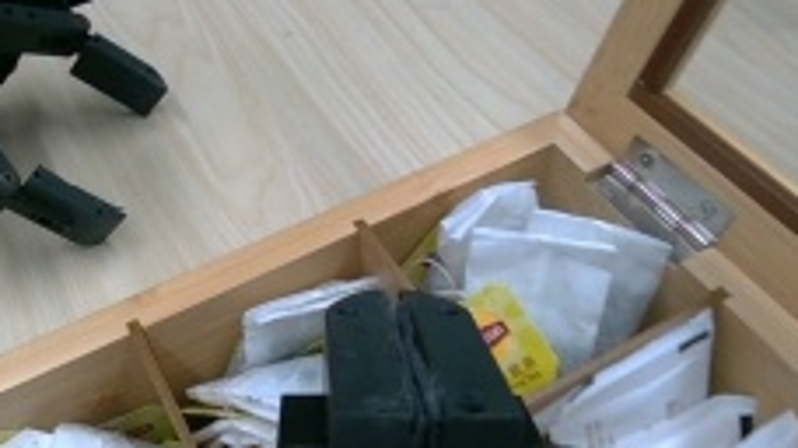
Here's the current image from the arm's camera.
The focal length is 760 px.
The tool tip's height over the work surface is 0.145 m.
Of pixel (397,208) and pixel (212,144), pixel (212,144) is lower.
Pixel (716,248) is 0.075 m above the work surface.
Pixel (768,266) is 0.079 m above the work surface.
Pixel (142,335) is 0.073 m above the work surface.
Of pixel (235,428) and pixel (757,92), pixel (757,92) is lower.
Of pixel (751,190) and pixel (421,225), pixel (751,190) is higher.
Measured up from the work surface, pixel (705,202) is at 0.080 m.
